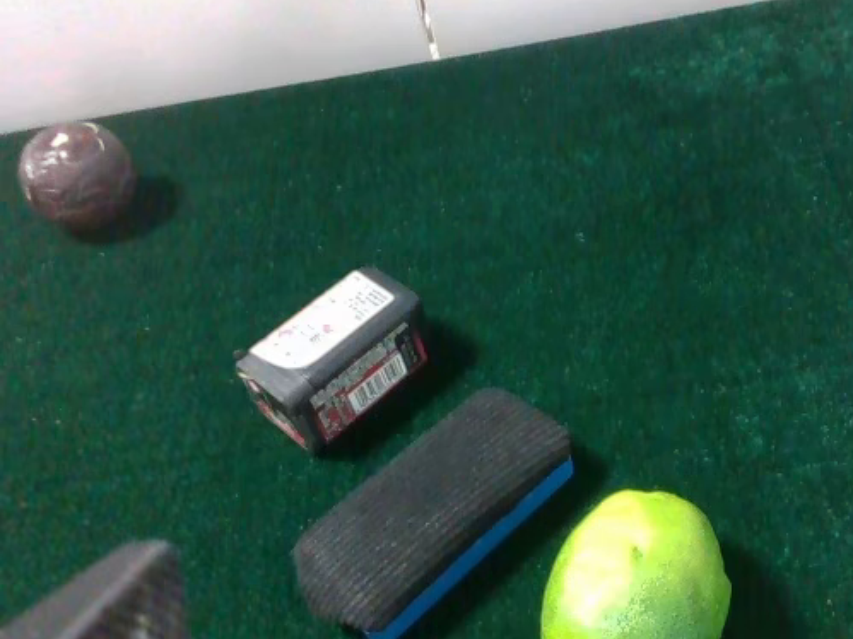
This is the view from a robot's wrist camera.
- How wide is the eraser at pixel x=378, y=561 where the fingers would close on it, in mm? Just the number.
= 55
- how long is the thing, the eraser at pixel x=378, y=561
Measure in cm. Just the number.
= 11.9
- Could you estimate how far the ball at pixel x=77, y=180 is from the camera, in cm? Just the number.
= 55.9
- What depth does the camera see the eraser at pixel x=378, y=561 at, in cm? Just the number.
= 39.9
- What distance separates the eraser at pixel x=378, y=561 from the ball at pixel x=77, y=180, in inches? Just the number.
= 11.7
